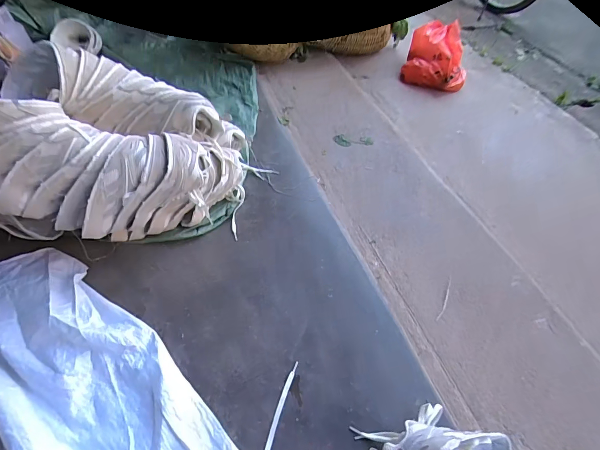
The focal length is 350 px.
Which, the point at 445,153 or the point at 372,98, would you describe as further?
the point at 372,98

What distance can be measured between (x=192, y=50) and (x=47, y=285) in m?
1.15

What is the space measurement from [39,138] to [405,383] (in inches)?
33.22

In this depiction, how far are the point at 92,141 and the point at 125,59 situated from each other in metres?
1.00

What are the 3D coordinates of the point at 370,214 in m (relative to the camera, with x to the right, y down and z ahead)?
(0.196, -0.029, 0.968)

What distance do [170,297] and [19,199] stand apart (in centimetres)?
33.9

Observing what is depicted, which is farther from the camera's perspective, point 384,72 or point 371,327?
point 384,72

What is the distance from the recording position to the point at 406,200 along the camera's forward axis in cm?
100.3

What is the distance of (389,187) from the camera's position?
103.2cm

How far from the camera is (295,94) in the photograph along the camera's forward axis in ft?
4.36

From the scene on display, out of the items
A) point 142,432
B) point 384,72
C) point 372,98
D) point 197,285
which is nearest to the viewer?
point 142,432

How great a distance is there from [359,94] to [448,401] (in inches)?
43.21

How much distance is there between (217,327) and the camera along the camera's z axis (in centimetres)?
73.7

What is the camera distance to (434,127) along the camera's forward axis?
4.071ft

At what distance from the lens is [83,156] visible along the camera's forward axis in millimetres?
659

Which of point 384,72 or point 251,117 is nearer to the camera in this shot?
point 251,117

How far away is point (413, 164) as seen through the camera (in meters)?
1.09

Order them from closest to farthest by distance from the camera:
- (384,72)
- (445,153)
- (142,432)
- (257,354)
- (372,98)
(142,432) → (257,354) → (445,153) → (372,98) → (384,72)

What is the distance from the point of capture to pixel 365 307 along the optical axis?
785 mm

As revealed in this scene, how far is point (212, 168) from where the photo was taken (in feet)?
2.75

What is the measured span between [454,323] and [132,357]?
27.15 inches

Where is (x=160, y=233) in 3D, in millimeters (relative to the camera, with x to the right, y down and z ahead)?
(-344, 20, 851)

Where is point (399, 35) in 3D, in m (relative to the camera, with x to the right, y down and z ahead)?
(0.454, -0.863, 1.577)
